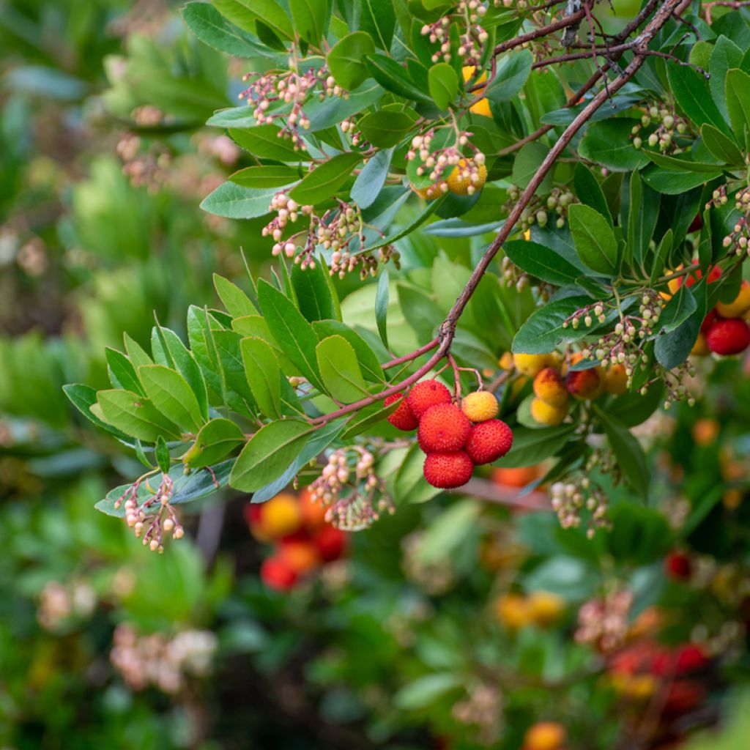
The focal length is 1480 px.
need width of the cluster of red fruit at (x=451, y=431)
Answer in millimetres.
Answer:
Roughly 50 millimetres.
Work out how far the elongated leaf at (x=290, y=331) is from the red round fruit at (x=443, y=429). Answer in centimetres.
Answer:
Roughly 7.9 centimetres.
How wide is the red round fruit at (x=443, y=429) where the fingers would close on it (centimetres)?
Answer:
Roughly 2.0 centimetres.
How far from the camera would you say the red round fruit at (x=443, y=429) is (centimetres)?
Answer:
Roughly 59.3 centimetres.
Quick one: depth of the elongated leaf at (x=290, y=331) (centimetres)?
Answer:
Roughly 61.9 centimetres.
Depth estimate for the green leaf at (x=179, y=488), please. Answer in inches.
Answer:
Roughly 24.5 inches.
